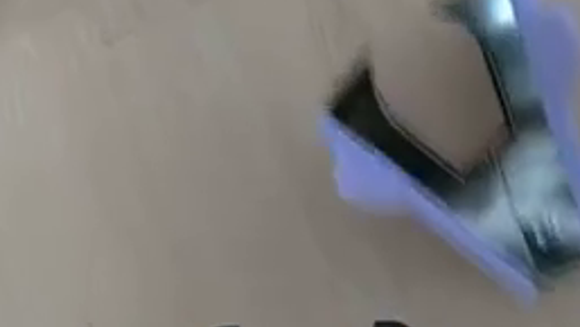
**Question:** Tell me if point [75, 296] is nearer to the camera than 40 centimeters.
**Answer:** Yes

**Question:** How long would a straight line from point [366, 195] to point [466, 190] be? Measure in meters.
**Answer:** Close to 0.018 meters.

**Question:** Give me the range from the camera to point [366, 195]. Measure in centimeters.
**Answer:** 14.0 centimeters or so.

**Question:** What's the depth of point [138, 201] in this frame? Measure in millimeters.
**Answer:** Around 168 millimeters.

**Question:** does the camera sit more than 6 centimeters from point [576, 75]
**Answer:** Yes

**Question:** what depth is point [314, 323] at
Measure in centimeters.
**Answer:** Its depth is about 15.9 centimeters.

